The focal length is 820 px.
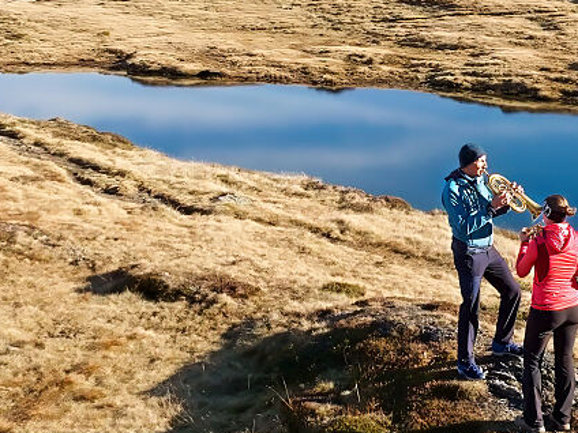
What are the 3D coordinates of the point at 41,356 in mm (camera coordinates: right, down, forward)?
(-5458, 3110, 21661)

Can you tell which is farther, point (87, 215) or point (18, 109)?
point (18, 109)

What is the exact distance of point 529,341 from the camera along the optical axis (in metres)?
12.9

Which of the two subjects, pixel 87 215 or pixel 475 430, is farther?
pixel 87 215

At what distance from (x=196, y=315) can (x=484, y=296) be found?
795 centimetres

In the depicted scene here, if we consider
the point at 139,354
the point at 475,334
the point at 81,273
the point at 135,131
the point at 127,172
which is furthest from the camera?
the point at 135,131

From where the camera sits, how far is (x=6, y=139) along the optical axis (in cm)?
5390

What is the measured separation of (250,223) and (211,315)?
11.2 metres

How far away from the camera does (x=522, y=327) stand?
64.6ft

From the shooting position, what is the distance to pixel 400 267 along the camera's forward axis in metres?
29.2

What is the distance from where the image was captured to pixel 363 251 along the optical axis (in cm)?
3129

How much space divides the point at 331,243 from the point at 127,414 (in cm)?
1474

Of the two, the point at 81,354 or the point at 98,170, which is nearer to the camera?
the point at 81,354

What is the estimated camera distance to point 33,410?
18867mm

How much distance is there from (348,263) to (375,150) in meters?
27.8

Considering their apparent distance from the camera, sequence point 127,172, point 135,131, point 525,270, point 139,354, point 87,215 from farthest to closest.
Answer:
1. point 135,131
2. point 127,172
3. point 87,215
4. point 139,354
5. point 525,270

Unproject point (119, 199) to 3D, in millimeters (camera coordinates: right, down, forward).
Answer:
(-7084, -924, 39088)

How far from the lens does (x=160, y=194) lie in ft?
131

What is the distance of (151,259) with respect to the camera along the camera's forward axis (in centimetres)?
2824

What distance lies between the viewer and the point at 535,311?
12.7 metres

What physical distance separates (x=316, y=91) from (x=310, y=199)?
129 feet

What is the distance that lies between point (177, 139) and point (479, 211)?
163ft

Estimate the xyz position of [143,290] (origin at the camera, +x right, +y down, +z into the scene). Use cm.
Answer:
(-381, 197, 2515)
